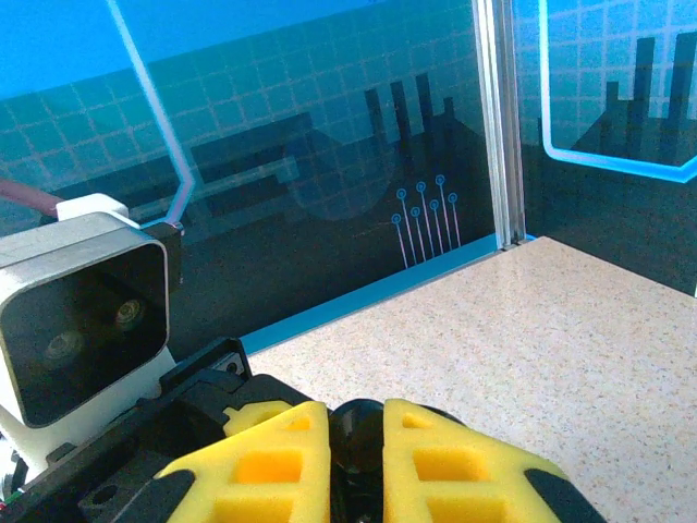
camera to the surface at 129,50 longer than camera to the surface at 251,473? Answer yes or no. Answer: yes
checking depth order, the surface at 520,368 or the surface at 648,430 nearer the camera? Answer: the surface at 648,430
what's the real distance the surface at 129,50 to the surface at 294,60
Measure in centimetres. A rough figure will do. Answer: 21 centimeters
Quick sanity check: the surface at 111,184 more than 70 centimeters out from the camera? Answer yes or no. Answer: no
